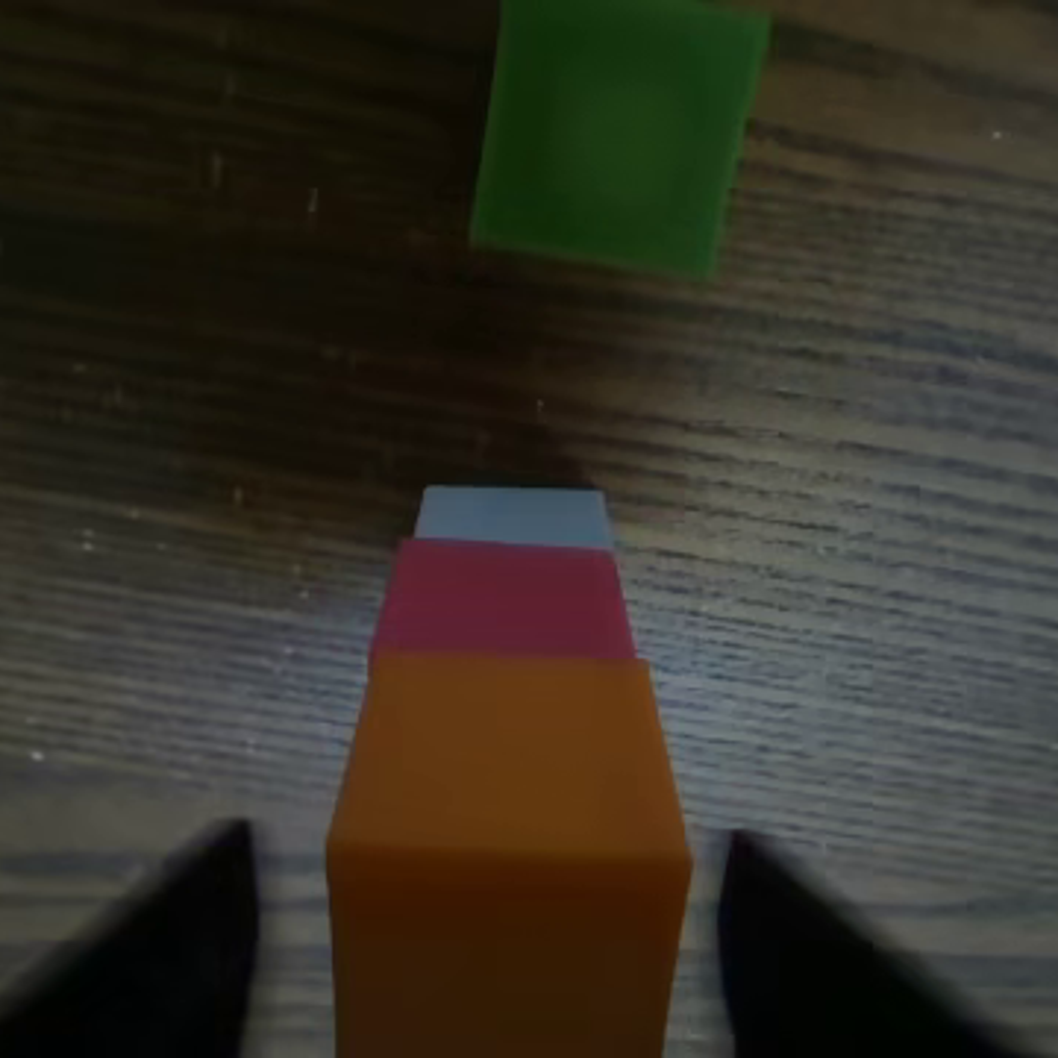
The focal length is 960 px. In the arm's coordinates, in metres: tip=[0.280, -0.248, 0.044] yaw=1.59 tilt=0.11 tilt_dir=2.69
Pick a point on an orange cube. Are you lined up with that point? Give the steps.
Orange cube: at (509, 771)
Where the gripper would land: (483, 637)
Gap right in the picture ≈ 0.003 m
Gap up in the picture ≈ 0.022 m (measured parallel to the ground, though from here the point appears below the landing spot)
Picture right, in the arm's axes = (cos(yaw), sin(yaw)) = (cos(1.59), sin(1.59)) = (-0.019, 1.000)
Picture up, in the arm's axes = (-sin(yaw), cos(yaw)) = (-1.000, -0.019)
Move = gap right × picture right + gap up × picture up = 0.003 × (-0.019, 1.000) + 0.022 × (-1.000, -0.019) = (-0.022, 0.003) m
Goal = tip + move = (0.280, -0.248) + (-0.022, 0.003) = (0.258, -0.245) m
Length of the move = √((-0.022)² + 0.003²) = 0.022 m
Lined up (within 0.02 m)? 0.022 ≥ 0.02, so no
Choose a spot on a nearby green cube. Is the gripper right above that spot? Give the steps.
Nearby green cube: at (618, 133)
Where the gripper would land: (483, 637)
Gap right in the picture ≈ 0.014 m
Gap up in the picture ≈ 0.071 m
Picture right, in the arm's axes = (cos(yaw), sin(yaw)) = (cos(1.59), sin(1.59)) = (-0.019, 1.000)
Picture up, in the arm's axes = (-sin(yaw), cos(yaw)) = (-1.000, -0.019)
Move = gap right × picture right + gap up × picture up = 0.014 × (-0.019, 1.000) + 0.071 × (-1.000, -0.019) = (-0.071, 0.013) m
Goal = tip + move = (0.280, -0.248) + (-0.071, 0.013) = (0.209, -0.235) m
Length of the move = √((-0.071)² + 0.013²) = 0.072 m
Lined up (within 0.02 m)? 0.072 ≥ 0.02, so no
